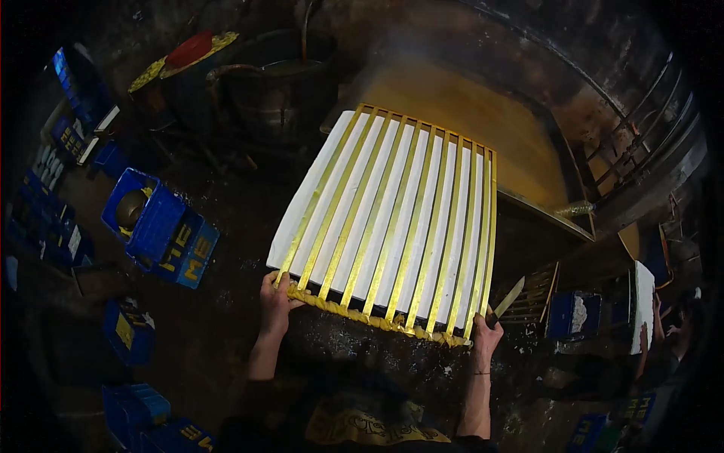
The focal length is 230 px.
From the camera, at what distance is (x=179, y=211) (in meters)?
0.959

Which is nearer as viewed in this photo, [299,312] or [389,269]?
[389,269]

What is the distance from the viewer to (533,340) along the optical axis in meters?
1.286

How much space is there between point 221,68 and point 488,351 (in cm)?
131.9

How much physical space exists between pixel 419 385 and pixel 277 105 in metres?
1.705

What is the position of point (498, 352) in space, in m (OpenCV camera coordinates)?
(0.978, 0.882, 1.276)

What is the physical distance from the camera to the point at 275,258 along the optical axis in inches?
18.67

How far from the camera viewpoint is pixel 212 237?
1382 mm

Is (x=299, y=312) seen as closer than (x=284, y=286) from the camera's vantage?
No

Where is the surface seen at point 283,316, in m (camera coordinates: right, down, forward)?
(-0.145, 0.163, 0.395)

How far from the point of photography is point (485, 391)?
342mm

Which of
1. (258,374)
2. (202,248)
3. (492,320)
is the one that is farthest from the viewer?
(202,248)

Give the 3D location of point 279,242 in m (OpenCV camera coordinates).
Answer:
(-0.179, 0.029, 0.491)

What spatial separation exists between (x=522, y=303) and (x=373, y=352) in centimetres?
114.8

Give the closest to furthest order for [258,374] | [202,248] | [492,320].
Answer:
1. [258,374]
2. [492,320]
3. [202,248]

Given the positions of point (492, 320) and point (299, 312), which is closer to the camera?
point (492, 320)

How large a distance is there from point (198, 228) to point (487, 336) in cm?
155.2

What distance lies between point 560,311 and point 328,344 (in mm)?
1610

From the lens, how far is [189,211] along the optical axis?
3.640 ft

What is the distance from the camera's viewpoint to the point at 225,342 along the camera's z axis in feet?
4.103

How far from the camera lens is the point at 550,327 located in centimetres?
117.4

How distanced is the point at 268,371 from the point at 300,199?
14.97 inches

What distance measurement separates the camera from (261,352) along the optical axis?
1.143 feet
